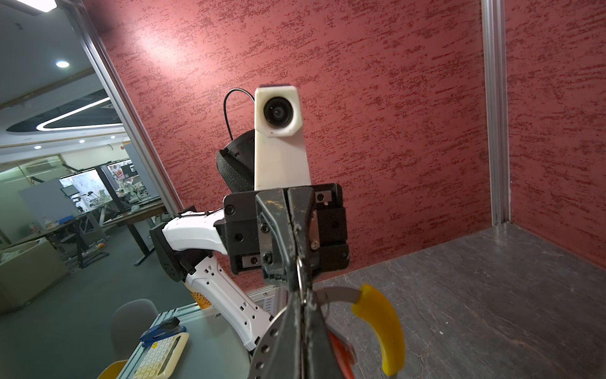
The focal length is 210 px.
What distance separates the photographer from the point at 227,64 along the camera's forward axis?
1.932ft

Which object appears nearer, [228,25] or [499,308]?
[499,308]

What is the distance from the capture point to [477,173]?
2.299 ft

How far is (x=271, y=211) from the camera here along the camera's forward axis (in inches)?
5.36

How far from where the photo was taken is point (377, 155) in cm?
67.1

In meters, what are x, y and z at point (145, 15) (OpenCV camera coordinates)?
(-0.401, -0.411, 0.551)

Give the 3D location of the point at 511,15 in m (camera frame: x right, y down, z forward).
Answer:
(0.532, -0.395, 0.531)

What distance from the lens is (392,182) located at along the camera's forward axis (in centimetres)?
69.8

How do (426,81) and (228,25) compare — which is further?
(426,81)

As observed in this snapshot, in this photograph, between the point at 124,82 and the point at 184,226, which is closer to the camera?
the point at 184,226

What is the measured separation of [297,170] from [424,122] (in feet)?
2.052

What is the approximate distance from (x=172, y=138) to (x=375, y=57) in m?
0.630

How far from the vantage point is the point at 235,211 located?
0.540 ft

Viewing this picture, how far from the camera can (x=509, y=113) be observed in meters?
0.614

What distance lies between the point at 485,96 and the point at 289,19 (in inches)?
23.90

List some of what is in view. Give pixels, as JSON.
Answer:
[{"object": "yellow sleeve", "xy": [383, 327]}]

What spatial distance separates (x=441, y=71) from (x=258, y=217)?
70.8cm

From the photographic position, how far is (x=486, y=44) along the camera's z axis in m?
0.585
